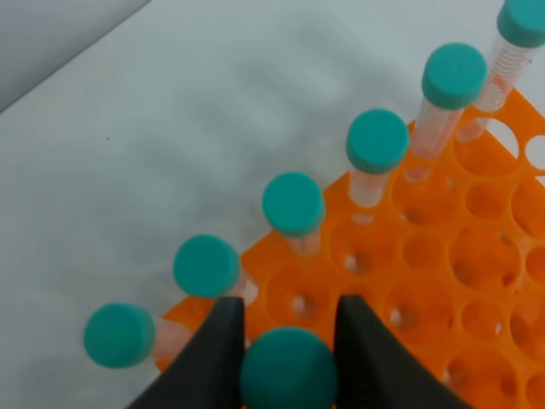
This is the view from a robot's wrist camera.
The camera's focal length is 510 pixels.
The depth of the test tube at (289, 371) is 9.7 centimeters.
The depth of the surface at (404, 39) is 31.4 centimeters.
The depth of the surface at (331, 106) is 30.5 centimeters.
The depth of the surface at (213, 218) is 29.1 centimeters.
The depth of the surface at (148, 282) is 28.3 centimeters.
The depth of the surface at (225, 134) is 30.6 centimeters.
